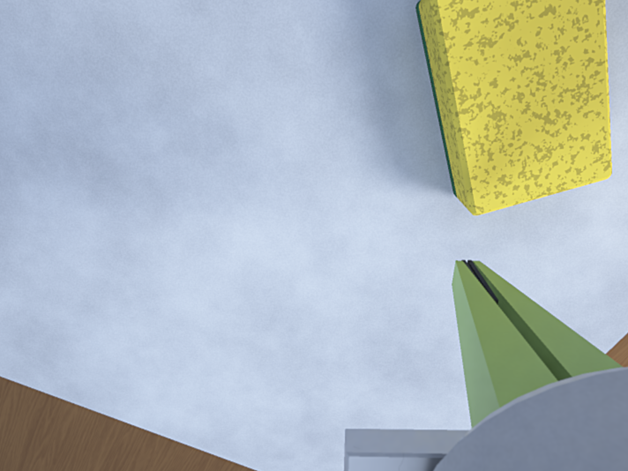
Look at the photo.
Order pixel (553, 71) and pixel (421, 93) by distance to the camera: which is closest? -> pixel (553, 71)
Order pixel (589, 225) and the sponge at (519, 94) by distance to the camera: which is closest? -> the sponge at (519, 94)
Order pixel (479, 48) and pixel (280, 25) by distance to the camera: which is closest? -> pixel (479, 48)
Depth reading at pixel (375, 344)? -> 24.8 centimetres
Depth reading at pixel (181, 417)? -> 27.8 centimetres
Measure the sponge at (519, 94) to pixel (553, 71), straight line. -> 1.4 centimetres
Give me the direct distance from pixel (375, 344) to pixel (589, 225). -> 13.4 centimetres
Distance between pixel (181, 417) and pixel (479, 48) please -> 27.9 centimetres
